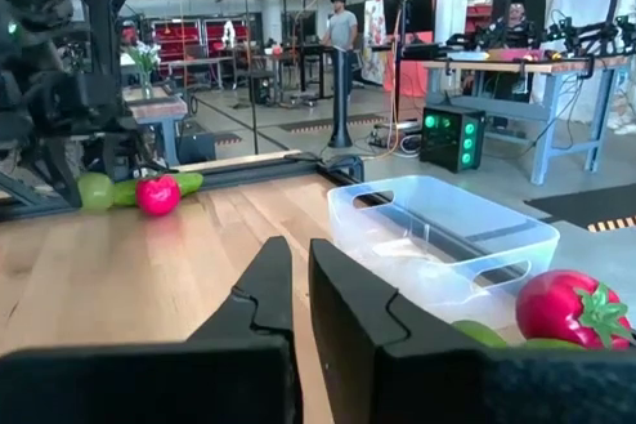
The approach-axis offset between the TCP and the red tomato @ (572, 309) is 0.155 m.
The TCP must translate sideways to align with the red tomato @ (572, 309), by 0.216 m right.
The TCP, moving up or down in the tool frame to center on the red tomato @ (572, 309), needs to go 0.129 m down.
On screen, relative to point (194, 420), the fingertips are higher.
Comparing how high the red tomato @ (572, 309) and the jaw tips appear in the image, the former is lower.
